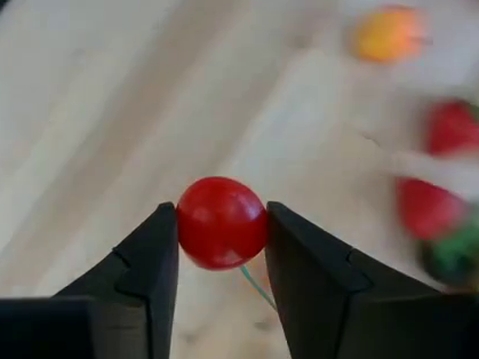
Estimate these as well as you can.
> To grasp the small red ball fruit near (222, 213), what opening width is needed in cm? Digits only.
2.3
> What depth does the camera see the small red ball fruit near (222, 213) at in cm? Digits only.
9.2
